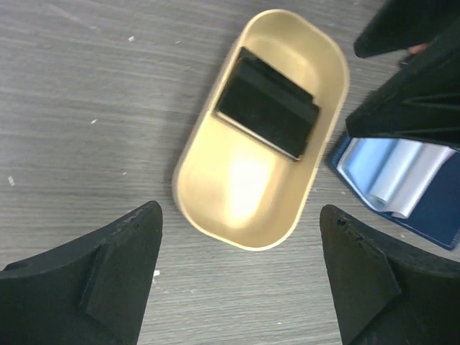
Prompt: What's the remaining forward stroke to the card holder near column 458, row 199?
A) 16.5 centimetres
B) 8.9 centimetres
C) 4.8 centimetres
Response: B) 8.9 centimetres

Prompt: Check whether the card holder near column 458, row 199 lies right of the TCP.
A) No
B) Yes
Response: B) Yes

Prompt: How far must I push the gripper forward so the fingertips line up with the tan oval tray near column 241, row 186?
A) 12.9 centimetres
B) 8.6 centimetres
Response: B) 8.6 centimetres

